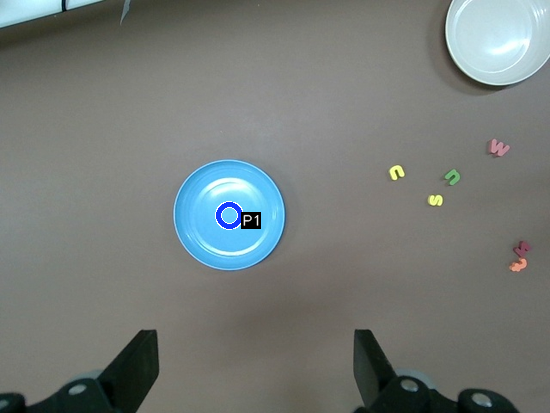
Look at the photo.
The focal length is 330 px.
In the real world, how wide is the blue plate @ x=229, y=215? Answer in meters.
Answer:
0.199
